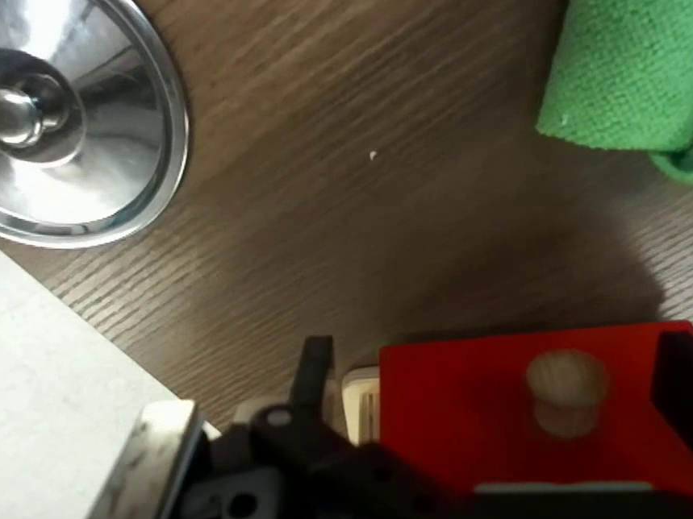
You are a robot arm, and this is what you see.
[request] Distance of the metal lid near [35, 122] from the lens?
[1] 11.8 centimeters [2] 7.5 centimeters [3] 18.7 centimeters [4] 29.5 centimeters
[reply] 3
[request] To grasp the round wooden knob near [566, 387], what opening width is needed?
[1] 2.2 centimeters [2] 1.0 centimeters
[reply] 1
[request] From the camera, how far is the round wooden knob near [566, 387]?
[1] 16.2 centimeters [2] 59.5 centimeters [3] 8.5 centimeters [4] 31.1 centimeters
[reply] 1
